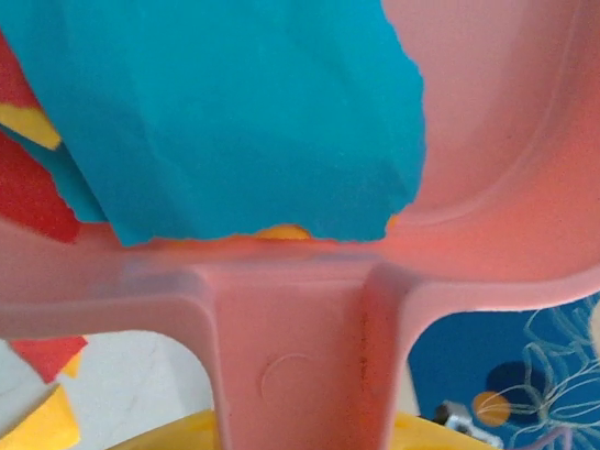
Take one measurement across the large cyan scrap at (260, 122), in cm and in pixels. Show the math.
Physical span ≈ 6.4 cm
Opposite edges: (53, 122), (424, 122)
Span in the image = 424 − 53 = 371 px
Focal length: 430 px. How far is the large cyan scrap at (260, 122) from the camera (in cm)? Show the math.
Distance = focal length × physical span / span in the image = 430 × 6.4 / 371 = 7.4 cm
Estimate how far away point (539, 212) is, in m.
0.082
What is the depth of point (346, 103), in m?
0.077
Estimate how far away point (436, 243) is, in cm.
8.2
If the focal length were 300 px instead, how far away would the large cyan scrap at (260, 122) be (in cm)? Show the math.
Distance = focal length × physical span / span in the image = 300 × 6.4 / 371 = 5.2 cm
